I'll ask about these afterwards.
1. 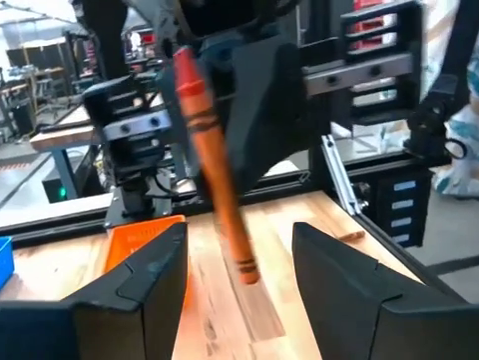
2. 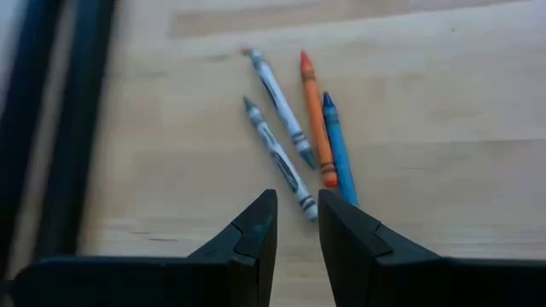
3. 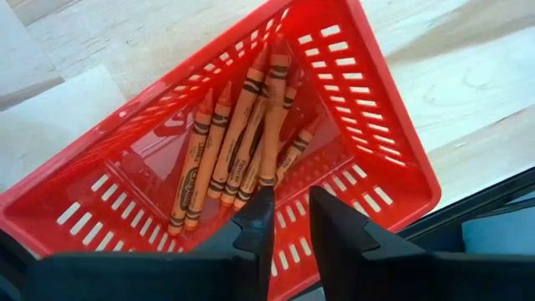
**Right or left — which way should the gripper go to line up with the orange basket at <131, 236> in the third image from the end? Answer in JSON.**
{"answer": "left"}

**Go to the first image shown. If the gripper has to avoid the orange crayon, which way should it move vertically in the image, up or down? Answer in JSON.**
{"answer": "down"}

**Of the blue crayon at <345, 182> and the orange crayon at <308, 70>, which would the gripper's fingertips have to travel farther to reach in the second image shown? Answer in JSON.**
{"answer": "orange crayon"}

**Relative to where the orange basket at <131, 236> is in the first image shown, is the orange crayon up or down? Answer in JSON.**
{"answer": "up"}

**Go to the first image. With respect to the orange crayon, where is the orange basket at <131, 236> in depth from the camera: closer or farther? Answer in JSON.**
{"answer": "farther"}

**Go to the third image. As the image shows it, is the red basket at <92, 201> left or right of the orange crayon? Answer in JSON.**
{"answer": "left"}

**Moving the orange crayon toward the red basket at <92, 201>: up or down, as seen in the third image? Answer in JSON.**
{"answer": "down"}

